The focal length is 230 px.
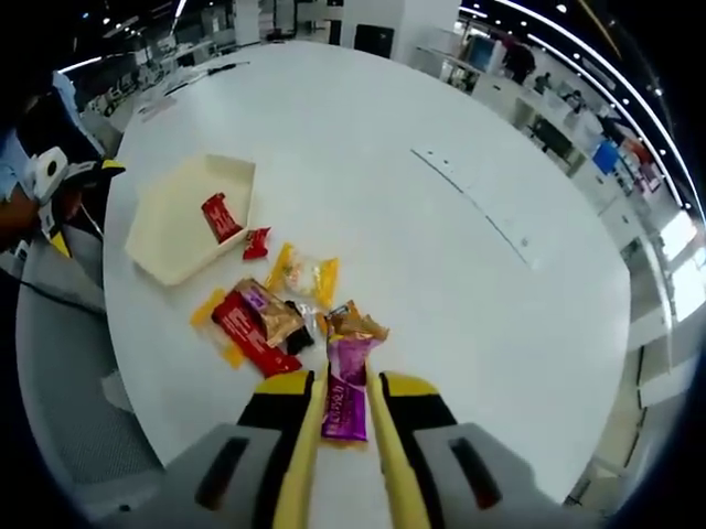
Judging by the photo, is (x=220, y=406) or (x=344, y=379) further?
(x=220, y=406)

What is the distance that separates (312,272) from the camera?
23.1cm

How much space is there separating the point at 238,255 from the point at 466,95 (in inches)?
38.01

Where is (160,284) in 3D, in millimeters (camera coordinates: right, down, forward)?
(-239, 18, 224)

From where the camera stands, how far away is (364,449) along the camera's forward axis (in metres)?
0.174

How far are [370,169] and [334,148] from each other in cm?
7.7

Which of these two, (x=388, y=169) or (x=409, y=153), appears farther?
(x=409, y=153)

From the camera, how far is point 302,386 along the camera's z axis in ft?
0.291

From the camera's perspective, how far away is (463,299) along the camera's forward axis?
0.252 m

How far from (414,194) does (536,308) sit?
0.253m

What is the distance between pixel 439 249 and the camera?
0.916ft

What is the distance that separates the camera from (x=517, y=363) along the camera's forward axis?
0.219 m

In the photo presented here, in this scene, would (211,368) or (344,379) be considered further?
(211,368)

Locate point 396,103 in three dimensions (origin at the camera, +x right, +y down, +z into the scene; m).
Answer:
(0.124, -0.429, 0.471)

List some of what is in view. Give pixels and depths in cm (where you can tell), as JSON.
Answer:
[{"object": "white table", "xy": [463, 252], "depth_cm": 28.1}, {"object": "small red packet", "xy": [254, 243], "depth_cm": 24.5}, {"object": "cream hexagonal tray", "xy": [166, 236], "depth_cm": 24.9}, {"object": "purple snack packet", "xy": [346, 402]}]

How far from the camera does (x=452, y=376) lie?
21.1 centimetres

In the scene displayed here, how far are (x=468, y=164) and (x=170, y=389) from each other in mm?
585

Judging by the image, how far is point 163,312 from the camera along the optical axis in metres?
0.211
